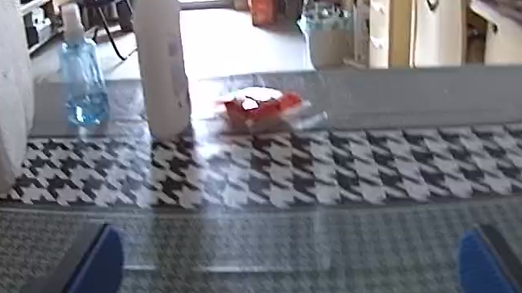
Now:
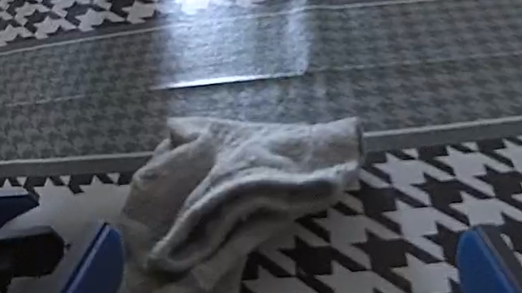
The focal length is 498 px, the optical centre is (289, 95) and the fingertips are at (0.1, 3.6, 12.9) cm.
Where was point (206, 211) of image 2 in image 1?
out of view
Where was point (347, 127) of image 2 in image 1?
out of view
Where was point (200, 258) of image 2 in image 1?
out of view
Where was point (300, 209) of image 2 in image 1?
out of view
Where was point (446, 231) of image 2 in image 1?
out of view
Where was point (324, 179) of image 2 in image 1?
out of view
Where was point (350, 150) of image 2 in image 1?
out of view
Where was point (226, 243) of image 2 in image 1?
out of view
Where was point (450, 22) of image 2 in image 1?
[436, 228]
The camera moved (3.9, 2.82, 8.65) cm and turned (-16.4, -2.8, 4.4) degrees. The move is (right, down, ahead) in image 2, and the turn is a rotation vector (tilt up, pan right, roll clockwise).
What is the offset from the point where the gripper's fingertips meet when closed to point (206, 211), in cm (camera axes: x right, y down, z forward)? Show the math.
In image 1: out of view, so can't triangulate
Estimated depth ≈ 13.6 cm
Right of the camera = (x - centre x) × depth / focal length = (206 - 289) × 13.6 / 498 = -2.3 cm
Down from the camera = (y - centre y) × depth / focal length = (211 - 95) × 13.6 / 498 = 3.2 cm
Offset = (right, down, depth) - fingertips = (-2.3, 3.2, 13.6) - (0.1, 3.6, 12.9) = (-2.4, -0.4, 0.7) cm
If I closed now, would that point be between the fingertips? maybe
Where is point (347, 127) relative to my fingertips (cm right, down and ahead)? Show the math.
In image 1: out of view, so can't triangulate
Estimated depth ≈ 16.5 cm
Right of the camera = (x - centre x) × depth / focal length = (347 - 289) × 16.5 / 498 = 1.9 cm
Down from the camera = (y - centre y) × depth / focal length = (127 - 95) × 16.5 / 498 = 1.1 cm
Offset = (right, down, depth) - fingertips = (1.9, 1.1, 16.5) - (0.1, 3.6, 12.9) = (1.8, -2.5, 3.6) cm
If I closed now, would that point be between the fingertips? no
